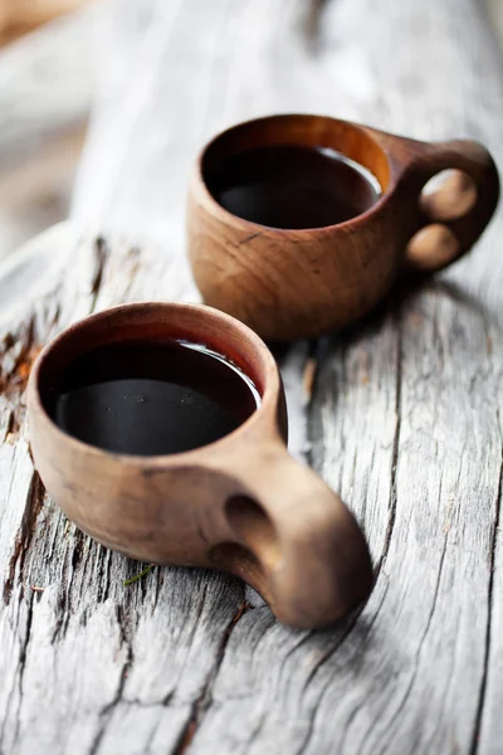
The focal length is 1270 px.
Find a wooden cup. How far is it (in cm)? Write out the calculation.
Pixel: (206, 482)
Edges: (43, 351), (360, 600)
Size in pixels = √((360 - 43)² + (600 - 351)²) = 403 px
True size ≈ 11.4 cm
Depth = focal length · true size / size in pixels = 1270 · 11.4 / 403 = 35.9 cm
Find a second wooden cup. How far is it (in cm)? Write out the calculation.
Pixel: (316, 238)
Edges: (190, 243), (497, 185)
Size in pixels = √((497 - 190)² + (243 - 185)²) = 312 px
True size ≈ 11.5 cm
Depth = focal length · true size / size in pixels = 1270 · 11.5 / 312 = 46.8 cm
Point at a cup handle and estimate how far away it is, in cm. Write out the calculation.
Pixel: (294, 541)
Edges: (247, 454), (338, 617)
Size in pixels = √((338 - 247)² + (617 - 454)²) = 187 px
True size ≈ 5.1 cm
Depth = focal length · true size / size in pixels = 1270 · 5.1 / 187 = 34.6 cm
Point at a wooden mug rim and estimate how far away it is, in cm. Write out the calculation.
Pixel: (199, 315)
Edges: (33, 368), (279, 380)
Size in pixels = √((279 - 33)² + (380 - 368)²) = 246 px
True size ≈ 7.6 cm
Depth = focal length · true size / size in pixels = 1270 · 7.6 / 246 = 39.2 cm
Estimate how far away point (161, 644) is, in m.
0.376
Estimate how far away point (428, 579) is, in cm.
39.5
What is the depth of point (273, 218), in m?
0.468
